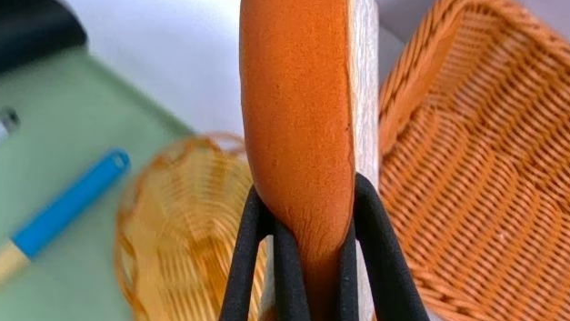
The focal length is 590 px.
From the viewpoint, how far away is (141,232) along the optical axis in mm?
302

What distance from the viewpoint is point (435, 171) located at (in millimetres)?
407

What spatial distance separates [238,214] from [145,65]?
4.55 inches

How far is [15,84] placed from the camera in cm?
34.3

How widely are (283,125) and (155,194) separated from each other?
218 millimetres

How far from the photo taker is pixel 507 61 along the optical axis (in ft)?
1.286

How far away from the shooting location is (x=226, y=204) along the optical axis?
1.107 ft

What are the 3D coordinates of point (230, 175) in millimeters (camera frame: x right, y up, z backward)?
(-31, -9, -332)

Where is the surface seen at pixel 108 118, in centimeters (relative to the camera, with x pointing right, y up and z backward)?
(-10.6, 2.5, -35.4)

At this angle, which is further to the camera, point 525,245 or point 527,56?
point 525,245

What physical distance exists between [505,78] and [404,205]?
10.6cm

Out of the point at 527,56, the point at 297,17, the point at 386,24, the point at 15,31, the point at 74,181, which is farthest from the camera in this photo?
the point at 386,24

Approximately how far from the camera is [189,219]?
330 mm

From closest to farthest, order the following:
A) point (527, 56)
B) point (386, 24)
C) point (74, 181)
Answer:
point (74, 181) → point (527, 56) → point (386, 24)

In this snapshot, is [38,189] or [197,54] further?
[197,54]

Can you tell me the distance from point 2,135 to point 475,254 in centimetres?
30.3

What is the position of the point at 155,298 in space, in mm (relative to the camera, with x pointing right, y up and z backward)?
(-67, -71, -298)

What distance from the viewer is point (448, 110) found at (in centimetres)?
42.9

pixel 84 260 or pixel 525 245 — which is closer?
pixel 84 260

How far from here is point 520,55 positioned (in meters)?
0.388

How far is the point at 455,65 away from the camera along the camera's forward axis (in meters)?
0.403

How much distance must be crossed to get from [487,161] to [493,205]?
0.109 feet
